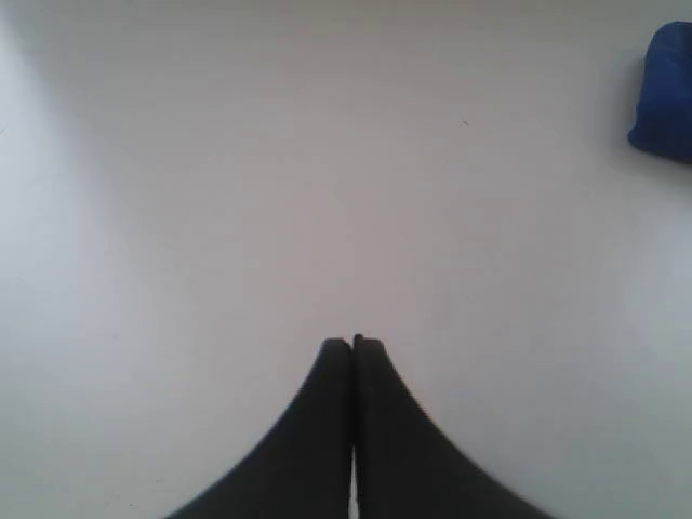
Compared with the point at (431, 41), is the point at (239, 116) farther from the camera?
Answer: No.
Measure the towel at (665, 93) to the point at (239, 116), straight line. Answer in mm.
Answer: Approximately 303 mm.
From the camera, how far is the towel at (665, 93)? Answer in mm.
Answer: Approximately 345 mm.
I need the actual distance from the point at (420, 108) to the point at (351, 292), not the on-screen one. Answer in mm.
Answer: Approximately 192 mm.
